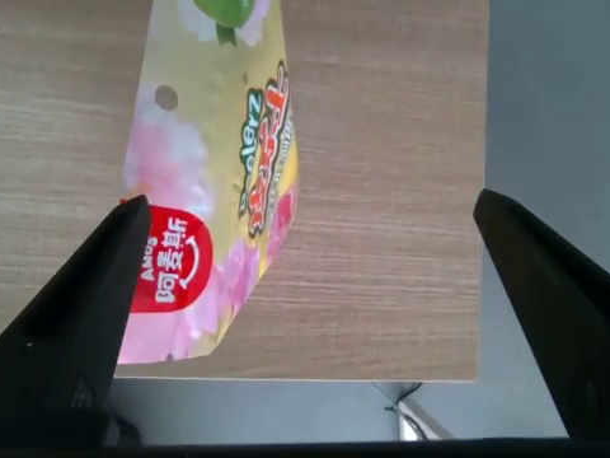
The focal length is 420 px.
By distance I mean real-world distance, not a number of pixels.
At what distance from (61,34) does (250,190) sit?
0.244m

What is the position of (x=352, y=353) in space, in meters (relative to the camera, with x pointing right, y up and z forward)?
(0.038, -0.102, 0.346)

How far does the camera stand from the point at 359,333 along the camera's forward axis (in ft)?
1.139

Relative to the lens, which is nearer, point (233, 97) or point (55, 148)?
point (233, 97)

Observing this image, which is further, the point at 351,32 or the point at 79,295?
the point at 351,32

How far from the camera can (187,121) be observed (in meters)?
0.140

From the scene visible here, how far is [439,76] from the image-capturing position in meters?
0.362

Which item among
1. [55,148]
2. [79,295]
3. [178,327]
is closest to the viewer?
[79,295]

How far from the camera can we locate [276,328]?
1.099ft

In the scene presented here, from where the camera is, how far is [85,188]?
1.008 feet

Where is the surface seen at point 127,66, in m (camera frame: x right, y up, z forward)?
(-0.138, 0.126, 0.313)

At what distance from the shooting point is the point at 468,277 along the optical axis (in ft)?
1.202

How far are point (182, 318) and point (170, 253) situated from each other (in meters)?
0.024

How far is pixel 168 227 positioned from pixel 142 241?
0.026m

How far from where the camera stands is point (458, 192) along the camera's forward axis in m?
0.365

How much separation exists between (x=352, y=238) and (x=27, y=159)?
0.855ft

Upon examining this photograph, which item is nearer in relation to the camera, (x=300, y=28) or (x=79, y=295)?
(x=79, y=295)

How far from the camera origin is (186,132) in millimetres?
140

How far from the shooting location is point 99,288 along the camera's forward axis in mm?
86

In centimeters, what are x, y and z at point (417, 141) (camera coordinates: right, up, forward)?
(9.4, 7.4, 35.8)

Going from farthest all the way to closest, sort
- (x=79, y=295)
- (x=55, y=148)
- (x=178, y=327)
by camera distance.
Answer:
(x=55, y=148), (x=178, y=327), (x=79, y=295)

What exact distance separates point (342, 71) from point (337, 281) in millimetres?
173

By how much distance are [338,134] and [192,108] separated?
0.713ft
